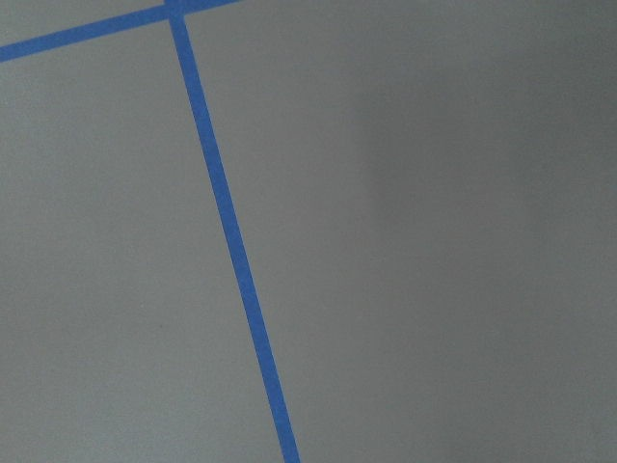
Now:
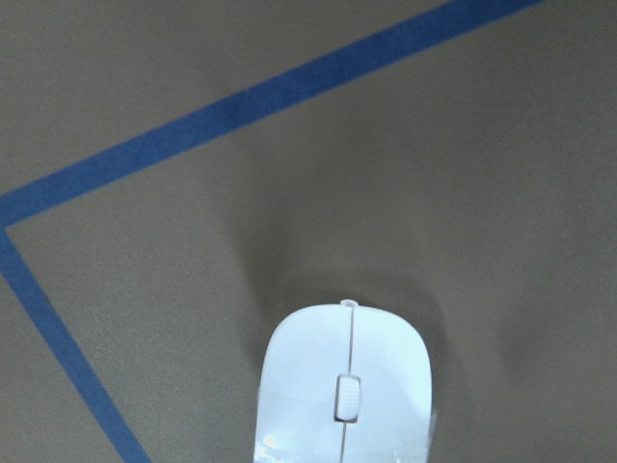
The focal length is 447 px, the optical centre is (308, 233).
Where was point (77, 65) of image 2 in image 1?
out of view
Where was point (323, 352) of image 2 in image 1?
out of view
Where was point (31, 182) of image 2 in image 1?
out of view
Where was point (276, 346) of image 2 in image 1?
out of view
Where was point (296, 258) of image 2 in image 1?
out of view
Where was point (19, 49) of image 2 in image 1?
out of view
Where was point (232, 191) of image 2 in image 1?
out of view
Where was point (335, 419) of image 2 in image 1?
out of view
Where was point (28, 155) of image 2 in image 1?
out of view
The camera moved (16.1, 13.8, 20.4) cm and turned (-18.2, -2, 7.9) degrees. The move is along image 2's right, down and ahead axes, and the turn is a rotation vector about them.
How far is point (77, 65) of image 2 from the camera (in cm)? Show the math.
Same point in image 1: out of view, so can't triangulate
Estimated depth ≈ 13.8 cm
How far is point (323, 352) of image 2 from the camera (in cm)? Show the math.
Same point in image 1: out of view, so can't triangulate
Estimated depth ≈ 15.2 cm
